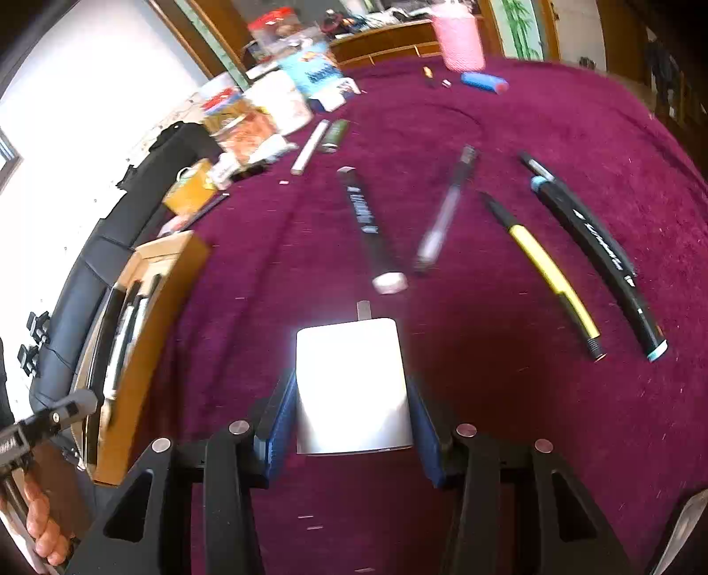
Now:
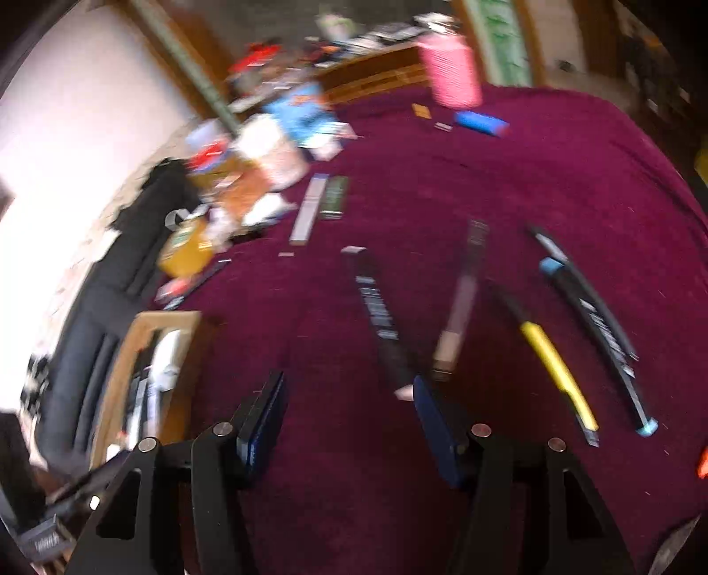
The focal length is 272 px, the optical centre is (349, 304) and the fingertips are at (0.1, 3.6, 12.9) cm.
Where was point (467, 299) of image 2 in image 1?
[452, 205]
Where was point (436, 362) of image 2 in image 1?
[417, 256]
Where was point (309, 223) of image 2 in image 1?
[307, 156]
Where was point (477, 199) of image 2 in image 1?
[472, 135]
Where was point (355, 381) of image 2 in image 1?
[334, 277]
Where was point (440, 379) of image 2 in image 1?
[419, 270]
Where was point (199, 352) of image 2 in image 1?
[188, 269]
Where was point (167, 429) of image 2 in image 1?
[145, 342]
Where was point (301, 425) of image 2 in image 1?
[276, 324]
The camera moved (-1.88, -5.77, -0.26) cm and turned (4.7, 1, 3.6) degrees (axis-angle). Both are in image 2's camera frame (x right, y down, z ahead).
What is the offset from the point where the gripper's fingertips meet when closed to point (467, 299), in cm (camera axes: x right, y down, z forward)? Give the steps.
Match in image 1: (452, 205)
Lens distortion: too large to triangulate
Depth ≈ 18.7 cm
Right of the camera ≈ 8.7 cm
Down from the camera ≈ -0.3 cm
From the fingertips = (right, down, depth) - fingertips = (8.7, -0.3, 18.7) - (0.1, 3.6, 12.9) = (8.6, -3.9, 5.8) cm
Between the fingers? no
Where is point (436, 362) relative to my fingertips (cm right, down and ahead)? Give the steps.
Match in image 1: (417, 256)
Lens distortion: small
Corrected for the turn = (417, 256) rotated by (-4.7, -1, -3.6) degrees = (409, 275)
Parallax in y = 275 - 362 = -87 px
Pixels from centre = 275 - 304 = -29 px
Depth = (focal length · move down - pixels from centre · move ahead) / parallax = (272 · (-5.77) - (-29) · (-0.26)) / (-87) = (-1569.44 - 7.54) / (-87) = -1576.98 / (-87) = 18.1 cm
Right of the camera ≈ 6.1 cm
Down from the camera ≈ 4.1 cm
From the fingertips = (right, down, depth) - fingertips = (6.1, 4.1, 18.1) - (0.1, 3.6, 12.9) = (6.0, 0.5, 5.2) cm
Between the fingers? no
